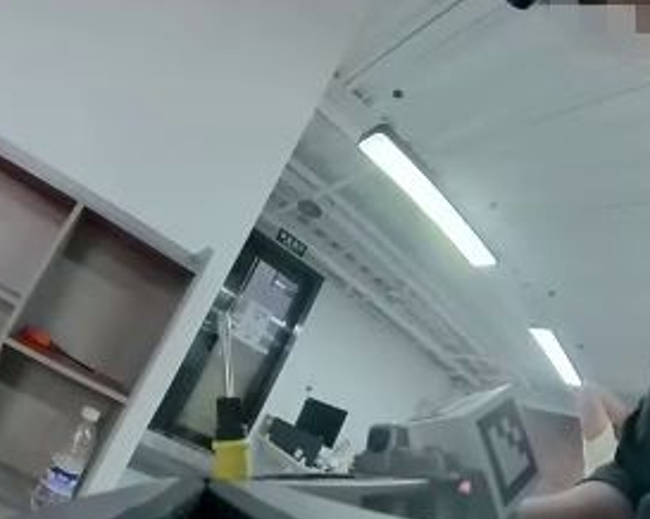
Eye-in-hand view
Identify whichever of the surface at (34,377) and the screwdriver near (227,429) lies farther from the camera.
the surface at (34,377)
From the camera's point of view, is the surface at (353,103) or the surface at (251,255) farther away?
the surface at (251,255)
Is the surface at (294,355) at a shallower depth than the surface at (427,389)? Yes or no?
yes
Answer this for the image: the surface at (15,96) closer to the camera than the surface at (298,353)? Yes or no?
yes
